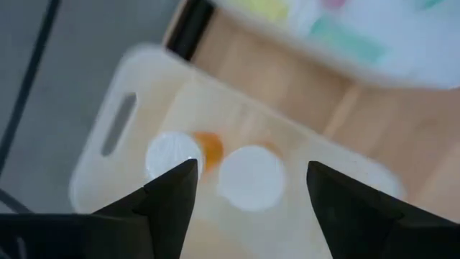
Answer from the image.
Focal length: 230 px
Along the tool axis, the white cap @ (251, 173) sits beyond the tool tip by 2 centimetres.
